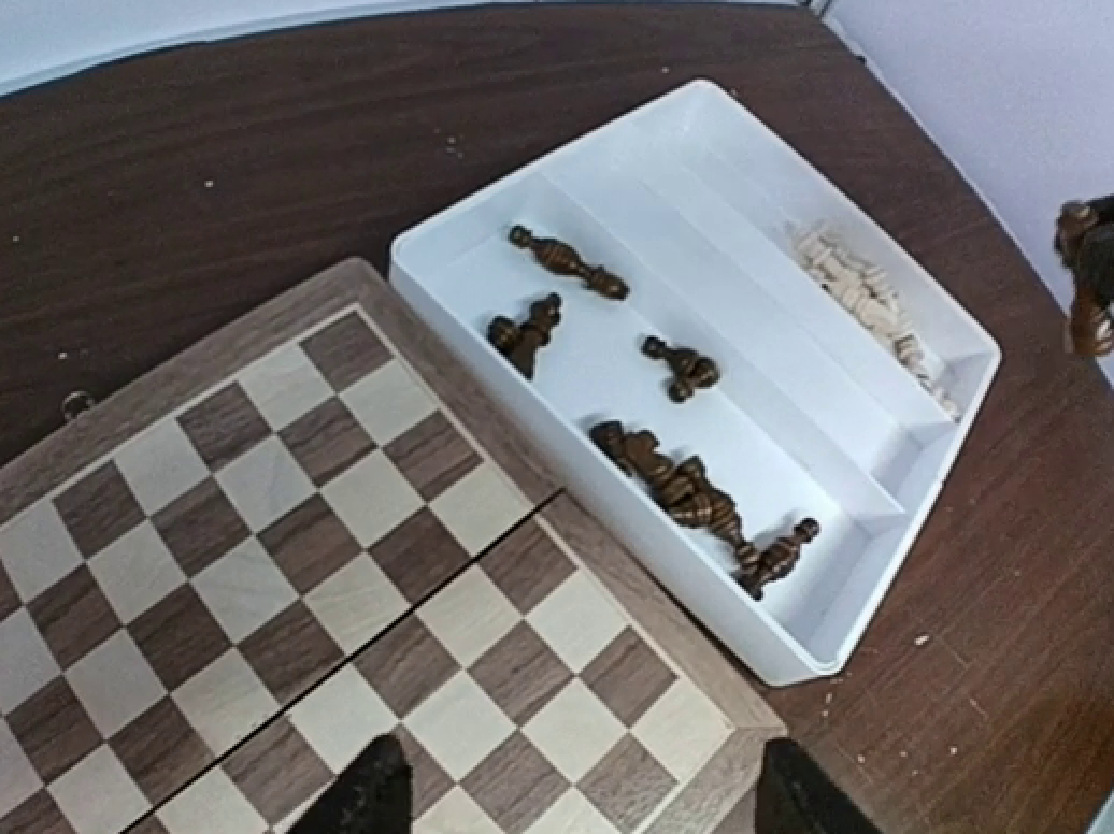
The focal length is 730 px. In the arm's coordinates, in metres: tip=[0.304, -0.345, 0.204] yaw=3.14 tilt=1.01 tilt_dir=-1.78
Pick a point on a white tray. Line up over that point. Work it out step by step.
White tray: pixel (684, 196)
Spot straight below the gripper: (439, 785)
Gap right in the picture ≈ 0.113 m
Gap up in the picture ≈ 0.320 m
Picture right, in the arm's axes = (cos(yaw), sin(yaw)) = (cos(3.14), sin(3.14)) = (-1.000, 0.002)
Picture up, in the arm's axes = (-sin(yaw), cos(yaw)) = (-0.002, -1.000)
Move = gap right × picture right + gap up × picture up = 0.113 × (-1.000, 0.002) + 0.320 × (-0.002, -1.000) = (-0.114, -0.320) m
New position = tip + move = (0.304, -0.345) + (-0.114, -0.320) = (0.190, -0.665) m
Length of the move = √((-0.114)² + (-0.320)²) = 0.340 m
Lined up before the move (within 0.02 m)? 0.340 ≥ 0.02, so no
